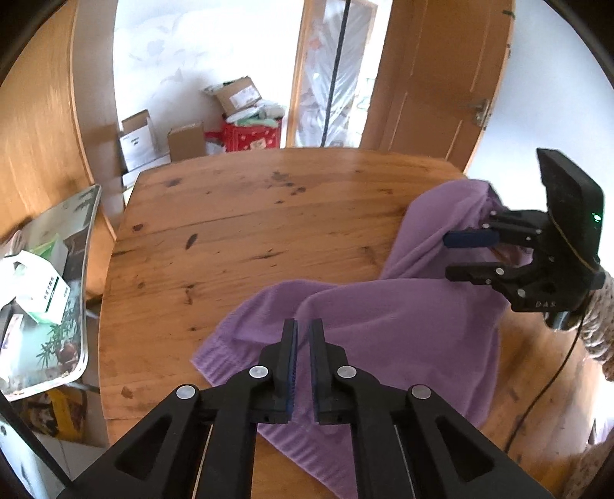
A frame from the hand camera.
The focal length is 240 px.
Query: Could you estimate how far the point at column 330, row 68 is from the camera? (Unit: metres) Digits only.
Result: 1.252
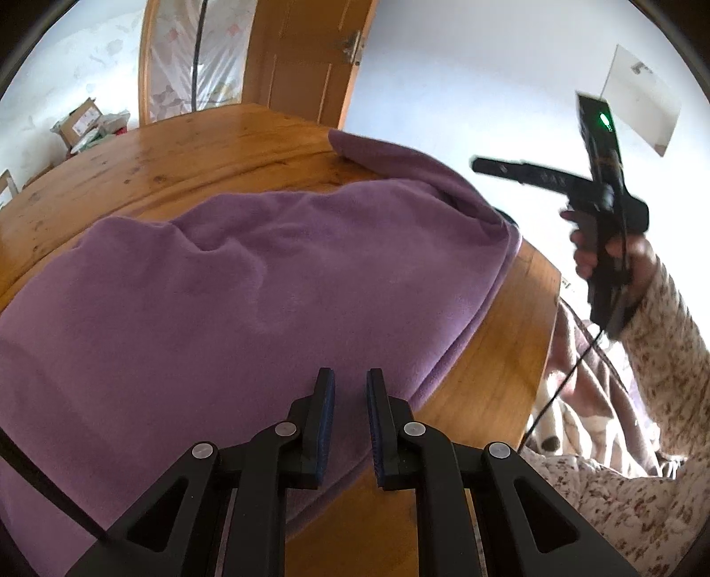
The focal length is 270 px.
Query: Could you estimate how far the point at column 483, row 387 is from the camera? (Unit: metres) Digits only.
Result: 0.157
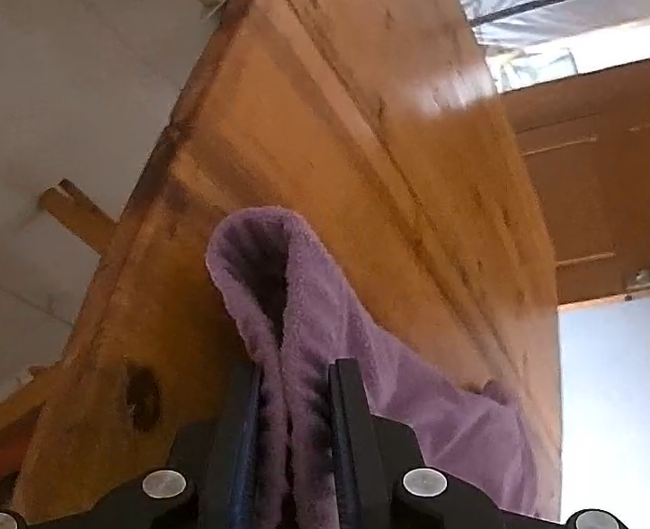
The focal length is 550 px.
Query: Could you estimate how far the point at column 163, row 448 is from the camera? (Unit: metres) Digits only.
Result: 0.122
